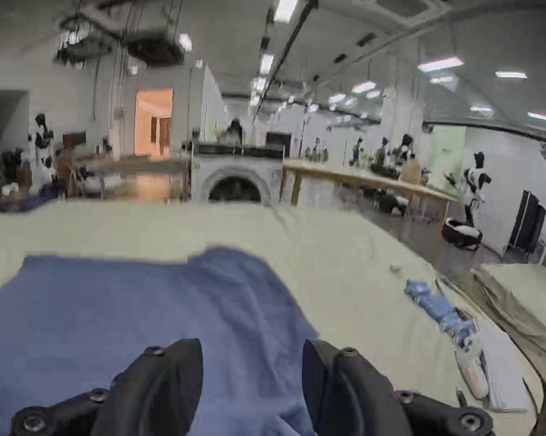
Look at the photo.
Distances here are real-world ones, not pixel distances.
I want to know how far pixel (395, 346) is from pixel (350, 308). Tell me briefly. 5 inches or so.
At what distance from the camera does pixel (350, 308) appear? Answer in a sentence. It's about 16 inches away.
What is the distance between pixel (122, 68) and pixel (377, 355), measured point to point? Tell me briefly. Estimated: 288 inches.
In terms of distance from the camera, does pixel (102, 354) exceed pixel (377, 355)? no
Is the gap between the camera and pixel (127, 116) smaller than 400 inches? yes
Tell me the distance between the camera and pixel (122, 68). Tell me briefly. Looks like 170 inches.
